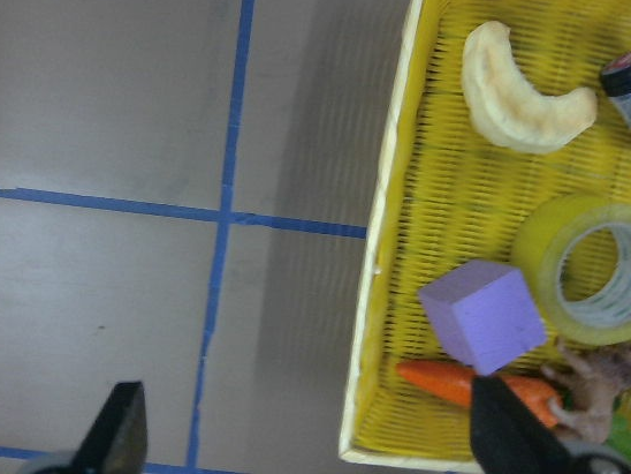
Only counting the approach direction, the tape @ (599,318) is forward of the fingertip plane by 256 millimetres.
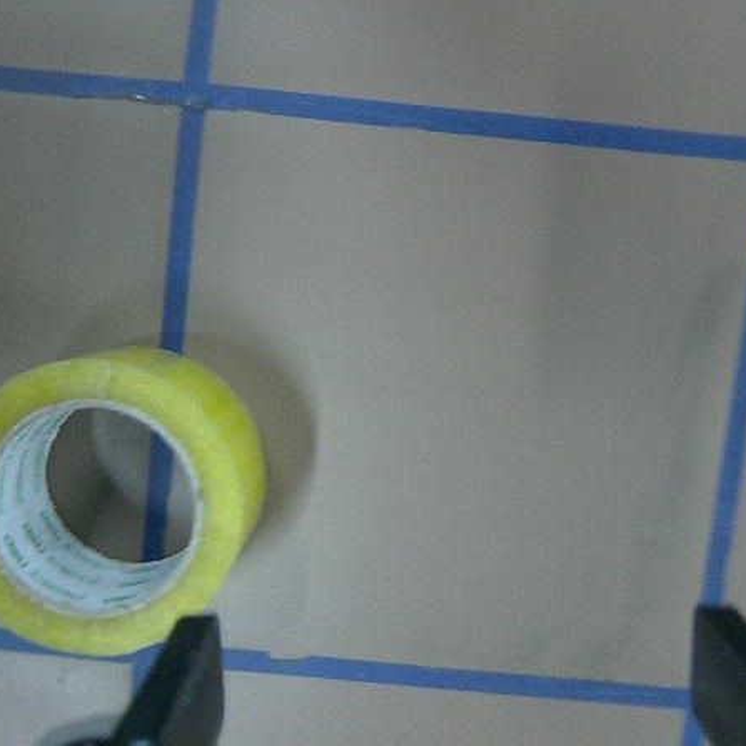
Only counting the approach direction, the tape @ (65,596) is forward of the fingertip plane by 134 millimetres.
